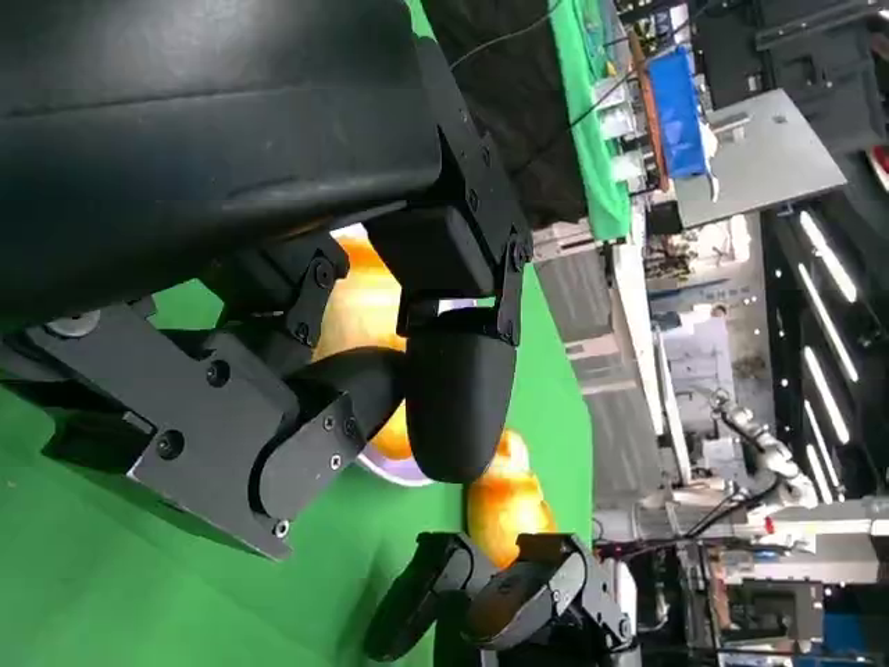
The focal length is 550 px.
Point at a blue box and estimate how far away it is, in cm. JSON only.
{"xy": [677, 117], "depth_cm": 107.4}
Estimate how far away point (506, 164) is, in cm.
106.5
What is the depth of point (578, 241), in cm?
115.2
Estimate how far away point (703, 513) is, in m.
2.650
